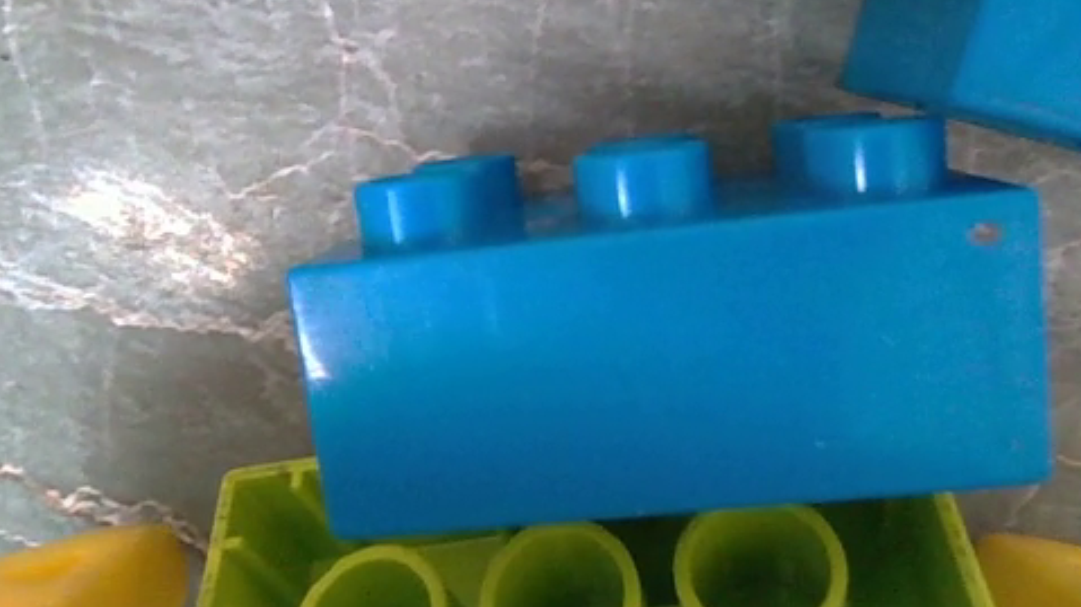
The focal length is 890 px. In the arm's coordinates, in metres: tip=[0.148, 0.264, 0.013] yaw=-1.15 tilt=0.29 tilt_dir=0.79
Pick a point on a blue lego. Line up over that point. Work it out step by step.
Blue lego: pixel (671, 348)
Where the gripper would land: (581, 570)
Error right in the image ≈ 0.009 m
Error up in the image ≈ 0.034 m
Image right, in the arm's axes = (cos(yaw), sin(yaw)) = (cos(-1.15), sin(-1.15)) = (0.408, -0.913)
Image up, in the arm's axes = (-sin(yaw), cos(yaw)) = (0.913, 0.408)
Move = error right * image right + error up * image up = 0.009 * (0.408, -0.913) + 0.034 * (0.913, 0.408) = (0.035, 0.006) m
Goal = tip + move = (0.148, 0.264) + (0.035, 0.006) = (0.183, 0.270) m
Distance to move = sqrt(0.035^2 + 0.006^2) = 0.036 m
Lined up already (within 0.02 m)? 0.036 >= 0.02, so no
